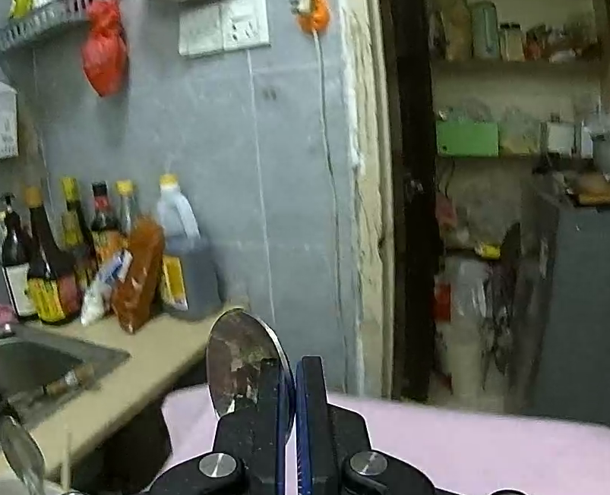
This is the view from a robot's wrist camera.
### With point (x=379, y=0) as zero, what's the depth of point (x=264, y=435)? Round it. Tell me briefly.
-59 centimetres.

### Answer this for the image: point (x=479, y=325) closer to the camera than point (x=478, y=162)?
Yes.

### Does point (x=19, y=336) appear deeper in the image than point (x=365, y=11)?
Yes.

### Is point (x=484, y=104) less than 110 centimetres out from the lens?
No.

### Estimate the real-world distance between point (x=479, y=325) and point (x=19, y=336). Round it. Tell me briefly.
My estimate is 146 centimetres.

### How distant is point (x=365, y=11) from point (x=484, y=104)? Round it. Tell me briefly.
About 136 centimetres.

